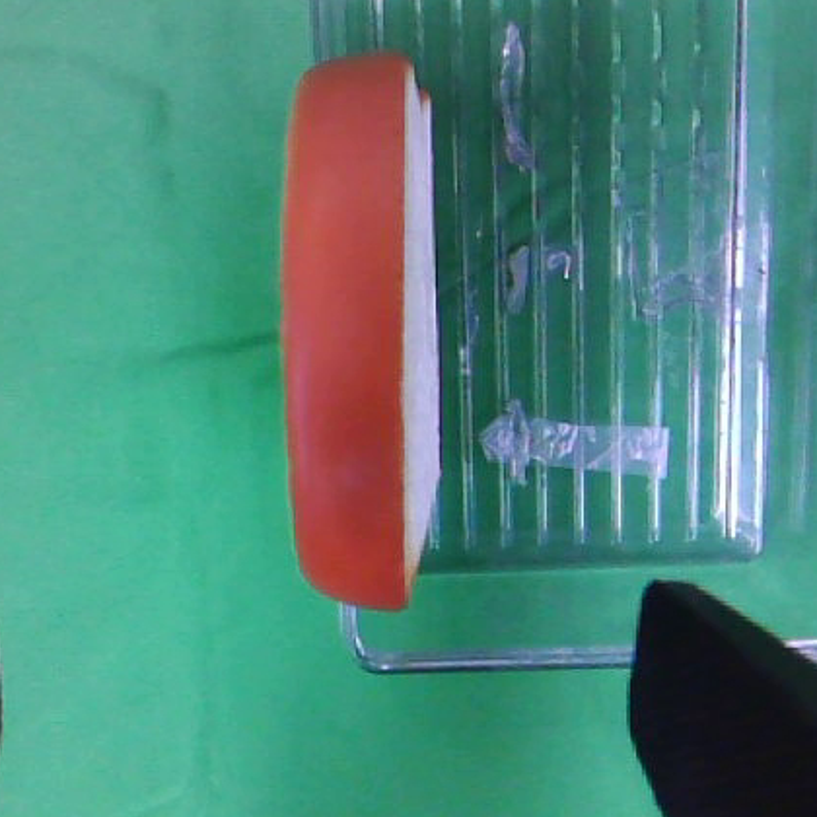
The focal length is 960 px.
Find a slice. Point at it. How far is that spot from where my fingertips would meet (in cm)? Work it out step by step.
Where the fingertips would meet: at (310, 655), depth ≈ 12.1 cm
Slice: at (362, 329), depth ≈ 14.6 cm
Ahead = object depth - fingertip depth = 14.6 - 12.1 = 2.5 cm
Right of the fingertips ≈ 0.8 cm
Down from the fingertips ≈ -4.3 cm
Distance = √(ahead² + right² + down²) = √(2.5² + 0.8² + (-4.3)²) = 5.0 cm
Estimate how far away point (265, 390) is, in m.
0.29
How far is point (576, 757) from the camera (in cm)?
31.0
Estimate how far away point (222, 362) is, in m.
0.29
